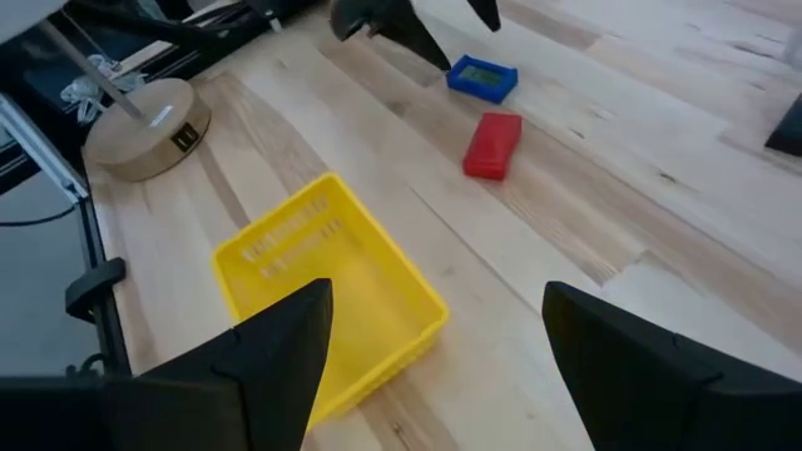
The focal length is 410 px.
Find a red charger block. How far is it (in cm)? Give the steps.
Pixel: (496, 135)
Endpoints: (473, 137), (512, 152)
Apparent span = √((512 - 473)² + (152 - 137)²) = 42 px
Physical span ≈ 3.6 cm
Distance from the camera = focal length × physical span / apparent span = 410 × 3.6 / 42 = 35.1 cm
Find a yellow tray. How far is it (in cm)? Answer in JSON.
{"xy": [316, 239], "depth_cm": 34.0}
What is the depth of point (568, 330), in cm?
9.2
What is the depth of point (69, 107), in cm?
51.6
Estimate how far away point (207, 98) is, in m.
0.527
